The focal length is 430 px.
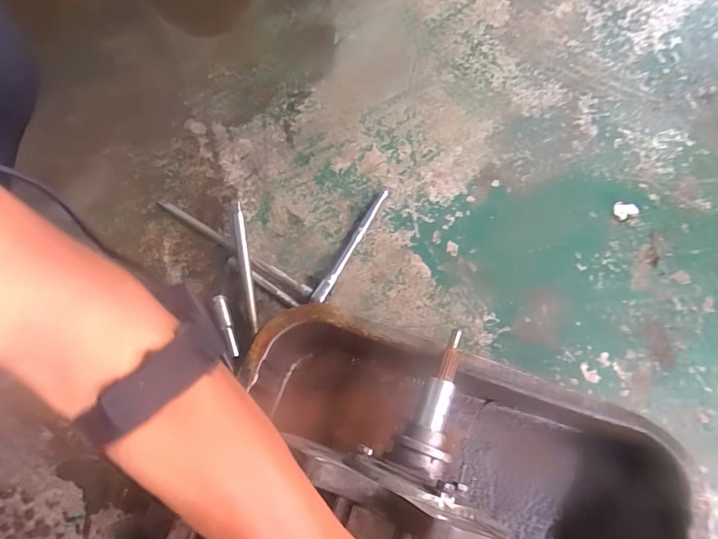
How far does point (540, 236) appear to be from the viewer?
578 mm

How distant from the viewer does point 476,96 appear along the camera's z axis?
669mm

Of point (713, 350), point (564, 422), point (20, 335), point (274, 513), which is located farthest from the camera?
point (713, 350)

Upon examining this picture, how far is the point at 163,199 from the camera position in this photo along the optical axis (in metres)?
0.582

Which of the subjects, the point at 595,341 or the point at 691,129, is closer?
the point at 595,341

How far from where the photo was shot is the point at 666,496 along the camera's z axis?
0.390m

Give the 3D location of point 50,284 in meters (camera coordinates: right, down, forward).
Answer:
(-0.130, 0.006, 0.180)

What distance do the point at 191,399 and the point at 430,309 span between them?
38.0 centimetres

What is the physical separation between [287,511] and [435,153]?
52.8cm

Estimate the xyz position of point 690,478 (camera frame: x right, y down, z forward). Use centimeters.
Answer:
(29.8, 18.8, 38.4)

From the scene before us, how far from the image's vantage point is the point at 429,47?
0.697 meters

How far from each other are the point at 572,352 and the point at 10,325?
1.785 feet

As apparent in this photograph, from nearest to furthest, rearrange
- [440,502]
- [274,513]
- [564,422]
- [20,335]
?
[20,335] → [274,513] → [440,502] → [564,422]

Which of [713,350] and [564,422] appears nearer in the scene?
[564,422]

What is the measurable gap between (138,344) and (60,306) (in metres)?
0.035

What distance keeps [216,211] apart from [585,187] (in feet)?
1.712

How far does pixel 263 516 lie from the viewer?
217 millimetres

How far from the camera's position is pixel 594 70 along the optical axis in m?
0.691

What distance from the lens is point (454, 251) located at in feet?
1.884

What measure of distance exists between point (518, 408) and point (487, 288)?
0.153m

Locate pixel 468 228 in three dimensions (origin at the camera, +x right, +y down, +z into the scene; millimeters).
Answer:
(150, -57, 586)

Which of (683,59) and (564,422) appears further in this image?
(683,59)

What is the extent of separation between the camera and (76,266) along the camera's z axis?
0.191 metres
